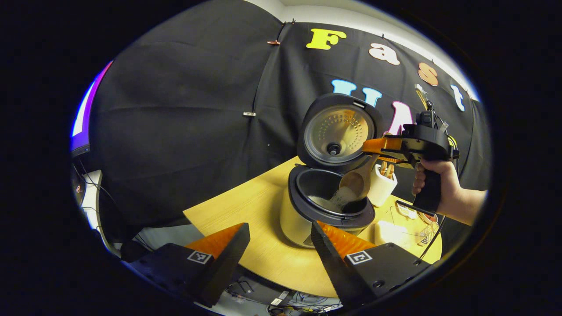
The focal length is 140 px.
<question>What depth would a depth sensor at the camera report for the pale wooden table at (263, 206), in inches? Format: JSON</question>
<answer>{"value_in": 17.3}</answer>
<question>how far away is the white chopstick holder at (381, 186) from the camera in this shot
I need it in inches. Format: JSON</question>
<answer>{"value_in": 20.0}</answer>
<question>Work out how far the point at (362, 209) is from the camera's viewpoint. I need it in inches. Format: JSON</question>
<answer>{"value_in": 11.4}</answer>
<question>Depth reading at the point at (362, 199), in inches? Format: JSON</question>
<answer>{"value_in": 12.7}</answer>
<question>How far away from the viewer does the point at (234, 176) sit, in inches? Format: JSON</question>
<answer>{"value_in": 42.1}</answer>
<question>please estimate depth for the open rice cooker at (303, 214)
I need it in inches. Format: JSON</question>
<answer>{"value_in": 9.9}</answer>
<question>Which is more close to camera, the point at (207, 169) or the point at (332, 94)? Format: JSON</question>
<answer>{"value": "point at (332, 94)"}</answer>
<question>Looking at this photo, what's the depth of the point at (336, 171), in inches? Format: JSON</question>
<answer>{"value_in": 17.4}</answer>
